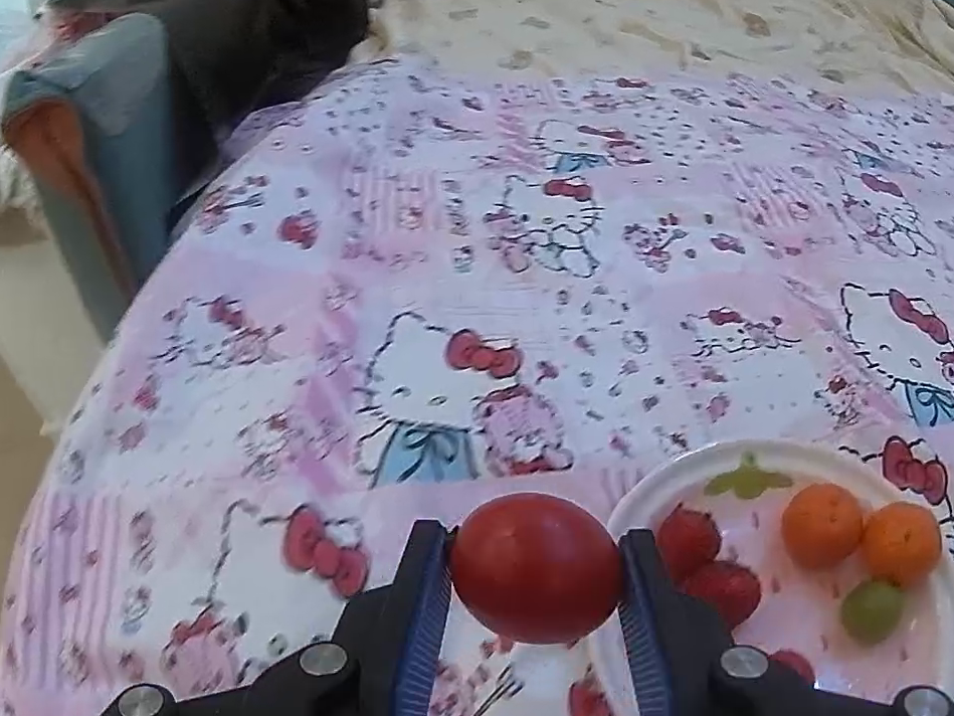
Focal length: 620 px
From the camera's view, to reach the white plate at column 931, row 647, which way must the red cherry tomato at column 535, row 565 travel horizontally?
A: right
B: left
A
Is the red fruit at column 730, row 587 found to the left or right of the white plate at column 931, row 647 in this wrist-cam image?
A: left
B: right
A
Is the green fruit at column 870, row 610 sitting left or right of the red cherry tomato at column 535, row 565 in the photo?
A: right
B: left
A
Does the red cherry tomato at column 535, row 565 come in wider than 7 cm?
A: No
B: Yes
A
